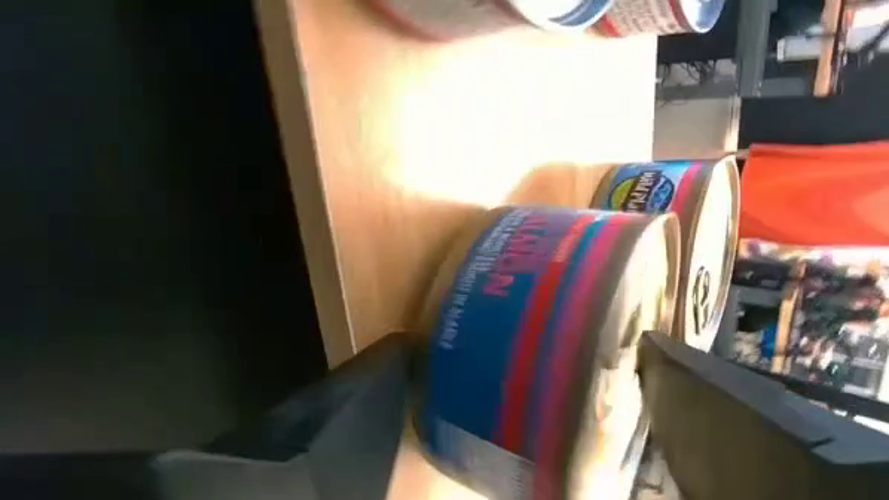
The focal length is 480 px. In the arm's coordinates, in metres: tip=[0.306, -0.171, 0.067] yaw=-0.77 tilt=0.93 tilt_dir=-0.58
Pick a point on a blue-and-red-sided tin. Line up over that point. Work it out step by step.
Blue-and-red-sided tin: pixel (543, 378)
Going straight down, the gripper lands at: (530, 350)
Error right in the picture: about -0.007 m (measured in the arm's xy plane; from this camera angle, the point appears right of the landing spot)
Error up in the picture: about -0.001 m
Picture right, in the arm's axes = (cos(yaw), sin(yaw)) = (cos(-0.77), sin(-0.77)) = (0.718, -0.696)
Picture up, in the arm's axes = (-sin(yaw), cos(yaw)) = (0.696, 0.718)
Move = error right * picture right + error up * picture up = -0.007 * (0.718, -0.696) + (-0.001) * (0.696, 0.718) = (-0.006, 0.004) m
New position = tip + move = (0.306, -0.171) + (-0.006, 0.004) = (0.300, -0.167) m
Length of the move = sqrt((-0.006)^2 + 0.004^2) = 0.007 m
Already lined up (within 0.02 m)? 0.007 < 0.02, so yes
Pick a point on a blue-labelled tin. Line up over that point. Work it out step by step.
Blue-labelled tin: pixel (699, 244)
Going straight down, the gripper lands at: (530, 350)
Error right in the picture: about 0.107 m
Error up in the picture: about 0.012 m
Picture right, in the arm's axes = (cos(yaw), sin(yaw)) = (cos(-0.77), sin(-0.77)) = (0.718, -0.696)
Picture up, in the arm's axes = (-sin(yaw), cos(yaw)) = (0.696, 0.718)
Move = error right * picture right + error up * picture up = 0.107 * (0.718, -0.696) + 0.012 * (0.696, 0.718) = (0.085, -0.066) m
New position = tip + move = (0.306, -0.171) + (0.085, -0.066) = (0.391, -0.237) m
Length of the move = sqrt(0.085^2 + (-0.066)^2) = 0.108 m
Already lined up (within 0.02 m)? 0.108 >= 0.02, so no
